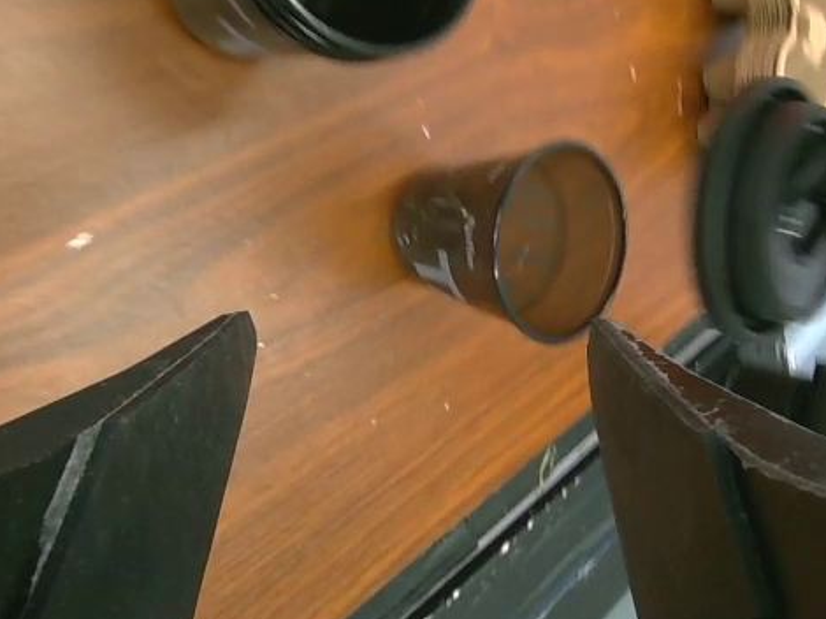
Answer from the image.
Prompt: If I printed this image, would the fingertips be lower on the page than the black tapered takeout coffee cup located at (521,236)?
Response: yes

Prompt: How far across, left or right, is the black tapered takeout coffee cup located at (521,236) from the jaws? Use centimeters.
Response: 4.1cm right

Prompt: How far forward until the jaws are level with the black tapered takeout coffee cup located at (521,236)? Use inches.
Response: about 5.3in

